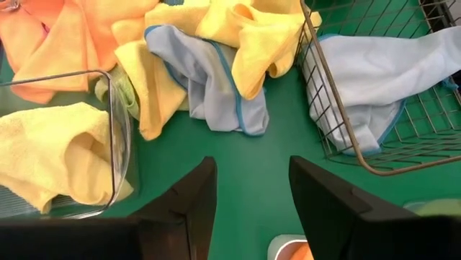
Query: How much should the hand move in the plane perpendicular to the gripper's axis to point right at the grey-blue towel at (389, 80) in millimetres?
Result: 207 millimetres to the right / 8 millimetres up
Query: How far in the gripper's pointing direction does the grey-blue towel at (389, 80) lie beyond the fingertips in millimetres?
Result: 227 millimetres
